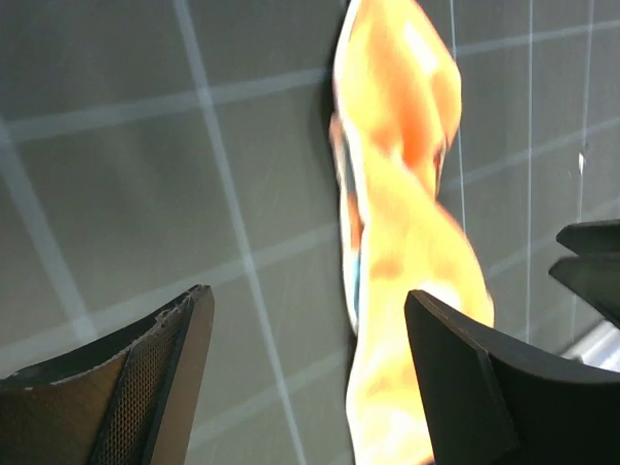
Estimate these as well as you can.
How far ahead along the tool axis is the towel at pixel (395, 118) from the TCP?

Roughly 17.1 centimetres ahead of the tips.

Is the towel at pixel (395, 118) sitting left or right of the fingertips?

Right, judging by the image.

